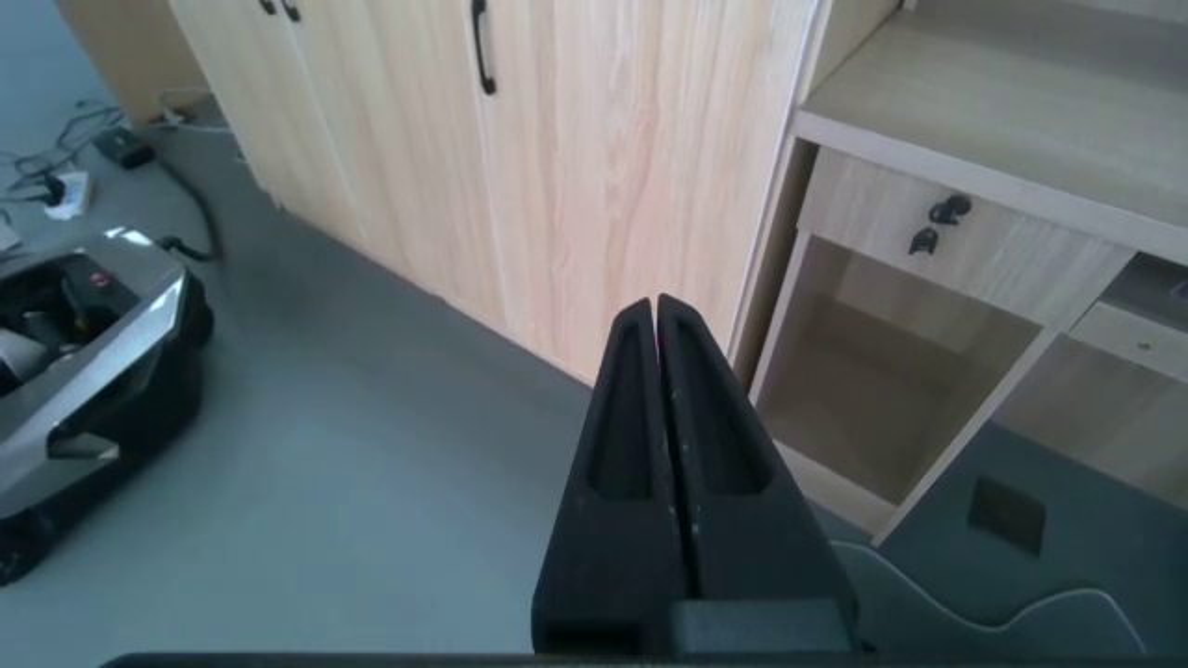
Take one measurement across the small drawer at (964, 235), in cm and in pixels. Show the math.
Real span: about 9.6 cm
Edges: (948, 286), (977, 200)
Apparent span = sqrt((977 - 948)^2 + (286 - 200)^2) = 91 px
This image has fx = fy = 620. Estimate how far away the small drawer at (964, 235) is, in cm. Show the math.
Depth = focal length * real span / apparent span = 620 * 9.6 / 91 = 65.4 cm
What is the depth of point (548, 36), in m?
0.72
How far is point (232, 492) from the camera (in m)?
1.05
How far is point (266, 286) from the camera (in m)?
1.31
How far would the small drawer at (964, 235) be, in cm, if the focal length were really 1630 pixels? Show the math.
Depth = focal length * real span / apparent span = 1630 * 9.6 / 91 = 172.0 cm
